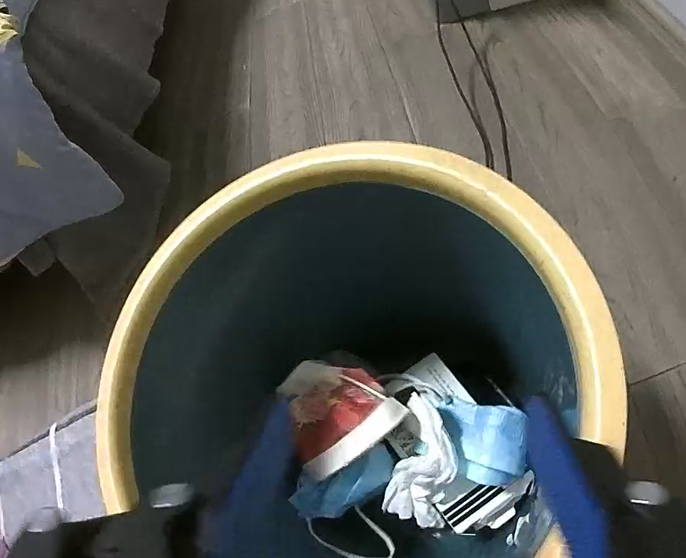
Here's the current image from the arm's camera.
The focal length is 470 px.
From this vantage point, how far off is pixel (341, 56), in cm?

71.0 centimetres

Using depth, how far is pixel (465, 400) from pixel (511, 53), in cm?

50.8 centimetres

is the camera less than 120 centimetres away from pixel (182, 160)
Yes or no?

yes

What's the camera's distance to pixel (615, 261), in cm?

40.7 centimetres

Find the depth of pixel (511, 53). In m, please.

0.580 metres

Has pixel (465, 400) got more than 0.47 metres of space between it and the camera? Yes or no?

no

